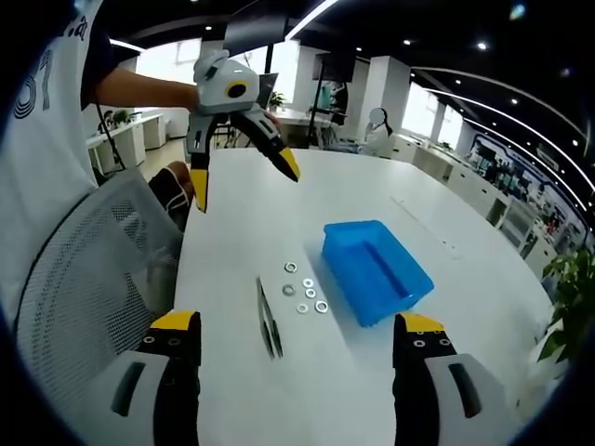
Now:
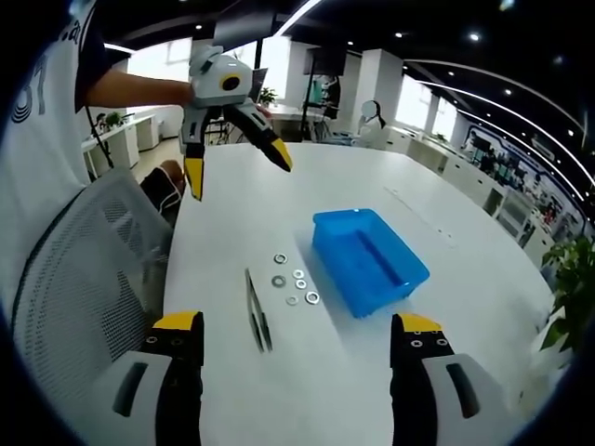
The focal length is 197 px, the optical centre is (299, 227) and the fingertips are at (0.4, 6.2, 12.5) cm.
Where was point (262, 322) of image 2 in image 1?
[273, 330]
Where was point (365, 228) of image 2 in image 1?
[373, 239]
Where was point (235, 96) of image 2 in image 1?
[242, 103]
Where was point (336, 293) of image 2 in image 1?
[344, 302]
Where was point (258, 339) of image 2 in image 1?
[269, 346]
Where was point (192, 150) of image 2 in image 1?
[197, 161]
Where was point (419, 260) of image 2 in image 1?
[424, 272]
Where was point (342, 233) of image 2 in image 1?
[351, 244]
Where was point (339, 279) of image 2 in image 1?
[348, 289]
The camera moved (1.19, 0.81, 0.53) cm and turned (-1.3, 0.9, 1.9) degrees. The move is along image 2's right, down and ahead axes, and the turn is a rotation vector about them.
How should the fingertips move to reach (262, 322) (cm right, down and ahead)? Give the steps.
Match in image 1: (273, 330)
Lens distortion: too large to triangulate
Estimated depth ≈ 21.1 cm
Right of the camera ≈ -4.3 cm
Down from the camera ≈ 11.3 cm
From the fingertips = (right, down, depth) − fingertips = (-4.3, 11.3, 21.1) − (0.4, 6.2, 12.5) = (-4.7, 5.1, 8.6) cm
Between the fingers? no
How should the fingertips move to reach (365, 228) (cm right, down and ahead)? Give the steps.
Match in image 1: (373, 239)
Lens distortion: small
With the camera's turn undone = (373, 239) rotated by (1.3, -0.9, -1.9) degrees = (370, 232)
Parallax in x = 370 − 365 = 5 px, too small to triangulate
Estimated depth ≈ 35.5 cm
Right of the camera ≈ 12.5 cm
Down from the camera ≈ 0.1 cm
From the fingertips = (right, down, depth) − fingertips = (12.5, 0.1, 35.5) − (0.4, 6.2, 12.5) = (12.1, -6.1, 23.0) cm
Between the fingers? no
